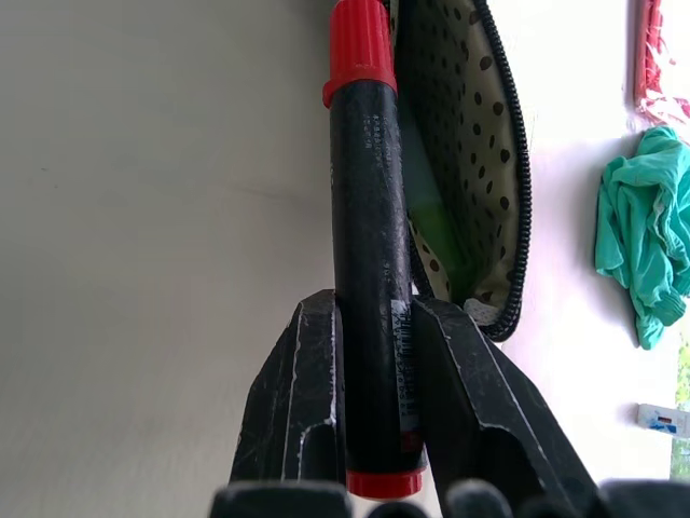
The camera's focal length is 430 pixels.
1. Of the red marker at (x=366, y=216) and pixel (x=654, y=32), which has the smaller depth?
red marker at (x=366, y=216)
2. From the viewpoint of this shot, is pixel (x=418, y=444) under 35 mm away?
No
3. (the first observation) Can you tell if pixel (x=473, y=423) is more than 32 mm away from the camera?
Yes
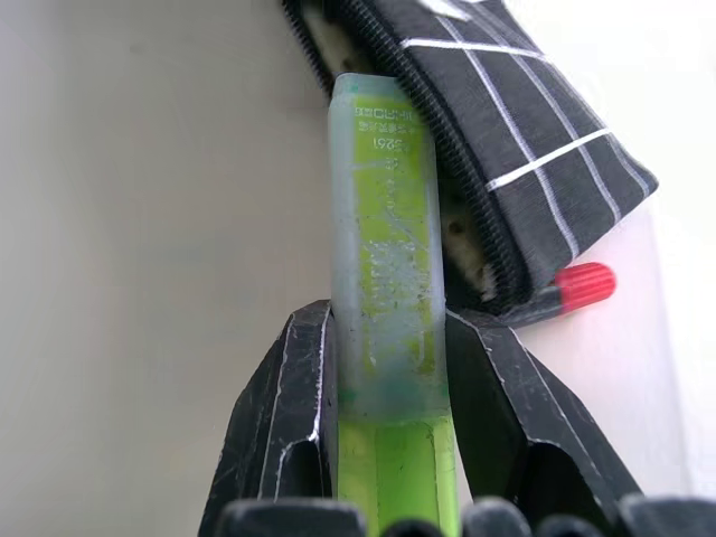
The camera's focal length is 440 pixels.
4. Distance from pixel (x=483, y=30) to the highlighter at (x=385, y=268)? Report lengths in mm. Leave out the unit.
83
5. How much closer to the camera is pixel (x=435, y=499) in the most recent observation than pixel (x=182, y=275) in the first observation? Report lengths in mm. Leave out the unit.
54
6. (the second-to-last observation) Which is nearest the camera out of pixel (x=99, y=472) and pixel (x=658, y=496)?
pixel (x=658, y=496)
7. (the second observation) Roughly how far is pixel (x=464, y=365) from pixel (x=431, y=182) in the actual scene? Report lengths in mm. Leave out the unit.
41
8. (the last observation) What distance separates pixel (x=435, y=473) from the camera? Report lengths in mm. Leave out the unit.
89
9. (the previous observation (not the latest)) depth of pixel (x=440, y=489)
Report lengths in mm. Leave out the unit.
72
